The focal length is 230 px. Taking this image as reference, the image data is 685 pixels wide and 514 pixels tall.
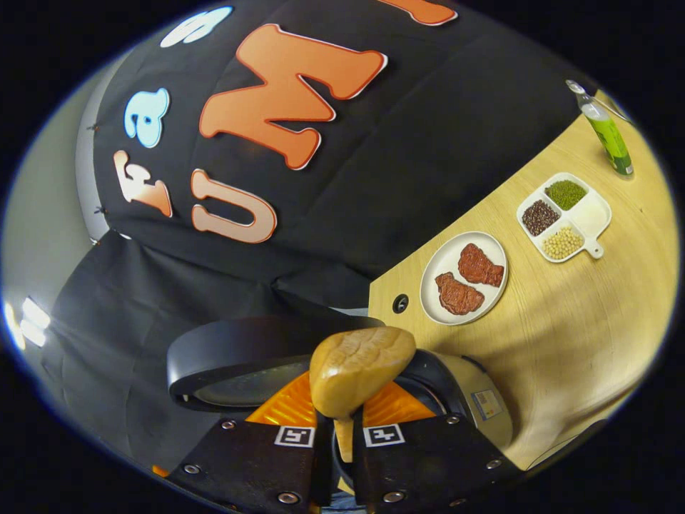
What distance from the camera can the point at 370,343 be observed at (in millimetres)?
87

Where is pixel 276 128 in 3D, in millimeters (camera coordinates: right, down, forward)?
(-141, -321, 414)

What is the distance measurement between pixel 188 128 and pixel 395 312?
803mm

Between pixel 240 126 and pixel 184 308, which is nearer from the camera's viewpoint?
pixel 240 126

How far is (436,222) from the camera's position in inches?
23.00

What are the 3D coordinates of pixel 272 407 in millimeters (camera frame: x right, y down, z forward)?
(-32, 79, 81)

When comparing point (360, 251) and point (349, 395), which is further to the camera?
point (360, 251)

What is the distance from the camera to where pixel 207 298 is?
0.814 meters

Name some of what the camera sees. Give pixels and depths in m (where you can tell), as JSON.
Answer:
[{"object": "pale wooden table", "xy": [562, 335]}, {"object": "green bottle", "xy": [605, 131]}, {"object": "white plate", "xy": [464, 278], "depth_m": 0.424}, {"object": "wooden spoon", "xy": [361, 368], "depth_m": 0.077}, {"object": "rice cooker", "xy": [475, 407]}, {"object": "four-compartment tray", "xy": [564, 216]}]

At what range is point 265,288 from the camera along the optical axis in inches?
37.11

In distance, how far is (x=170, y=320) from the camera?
690 millimetres

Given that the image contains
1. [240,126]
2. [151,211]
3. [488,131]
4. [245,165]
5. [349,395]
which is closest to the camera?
[349,395]

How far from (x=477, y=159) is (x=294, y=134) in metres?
0.411

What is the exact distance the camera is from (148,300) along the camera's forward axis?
0.676m

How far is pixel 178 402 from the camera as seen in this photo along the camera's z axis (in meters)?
0.128

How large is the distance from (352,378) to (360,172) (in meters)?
0.503

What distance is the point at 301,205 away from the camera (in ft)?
1.965

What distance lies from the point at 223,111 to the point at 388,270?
733 mm
